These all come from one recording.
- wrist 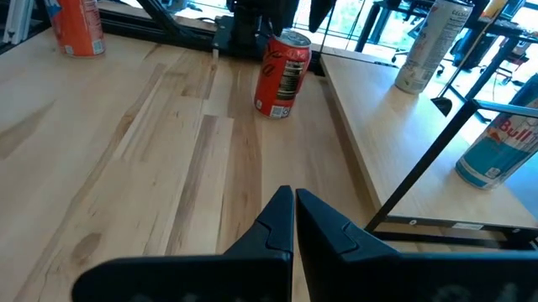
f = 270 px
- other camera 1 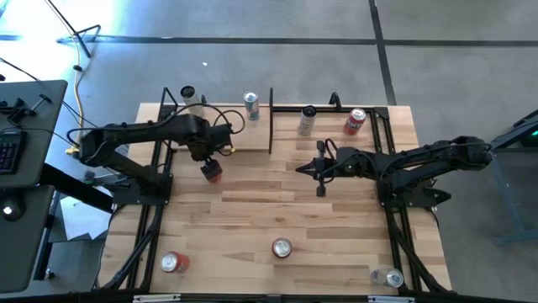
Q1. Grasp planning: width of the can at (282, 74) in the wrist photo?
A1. It measures about 2.4 inches.

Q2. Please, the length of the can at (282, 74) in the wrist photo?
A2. Best guess, 5.0 inches.

